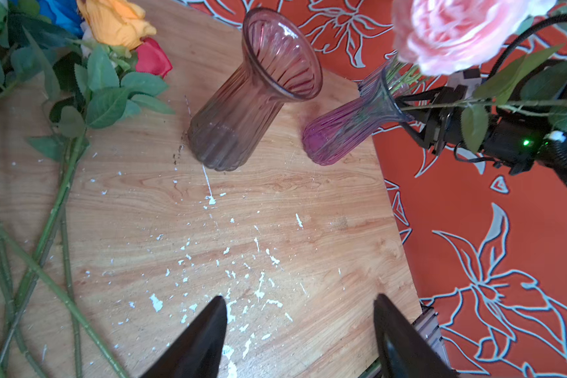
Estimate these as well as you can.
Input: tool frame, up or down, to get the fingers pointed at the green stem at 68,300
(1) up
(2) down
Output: 2
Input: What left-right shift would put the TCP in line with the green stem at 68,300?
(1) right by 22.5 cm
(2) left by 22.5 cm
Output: 2
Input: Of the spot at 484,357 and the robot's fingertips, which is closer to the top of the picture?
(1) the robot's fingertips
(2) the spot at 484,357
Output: 1
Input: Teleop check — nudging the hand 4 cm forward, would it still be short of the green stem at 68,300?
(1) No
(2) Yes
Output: 2
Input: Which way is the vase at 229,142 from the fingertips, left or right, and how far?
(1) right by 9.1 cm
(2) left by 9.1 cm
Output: 2
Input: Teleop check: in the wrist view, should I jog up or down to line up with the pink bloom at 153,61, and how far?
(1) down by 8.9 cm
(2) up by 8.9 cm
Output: 2
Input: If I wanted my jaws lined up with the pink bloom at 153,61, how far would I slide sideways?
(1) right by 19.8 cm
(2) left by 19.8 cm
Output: 2
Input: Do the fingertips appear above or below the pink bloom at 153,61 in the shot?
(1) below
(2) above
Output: 1
